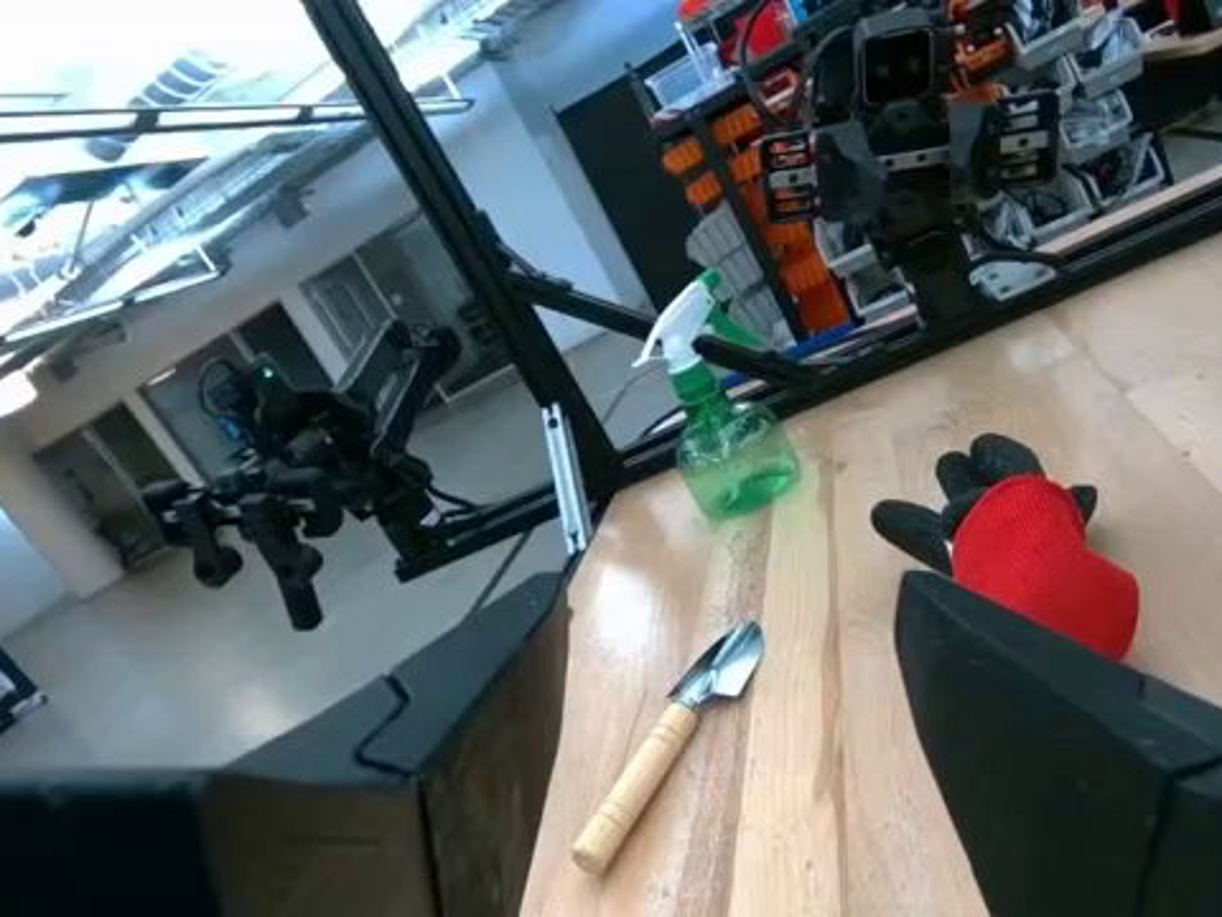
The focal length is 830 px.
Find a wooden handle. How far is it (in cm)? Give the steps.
Pixel: (607, 829)
Edges: (583, 866), (687, 705)
Size in the image = sqrt((687 - 583)^2 + (866 - 705)^2) = 192 px
Real size ≈ 9.3 cm
Distance from the camera = focal length * real size / size in the image = 830 * 9.3 / 192 = 40.2 cm
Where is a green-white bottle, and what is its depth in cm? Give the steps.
Pixel: (737, 457)
Edges: (670, 304), (758, 508)
Size in the image = sqrt((758 - 670)^2 + (508 - 304)^2) = 222 px
Real size ≈ 16.5 cm
Distance from the camera = focal length * real size / size in the image = 830 * 16.5 / 222 = 61.7 cm
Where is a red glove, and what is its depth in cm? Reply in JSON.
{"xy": [1014, 520], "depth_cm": 33.0}
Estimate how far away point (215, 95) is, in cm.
451.4
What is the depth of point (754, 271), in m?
2.86
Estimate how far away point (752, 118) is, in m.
2.52
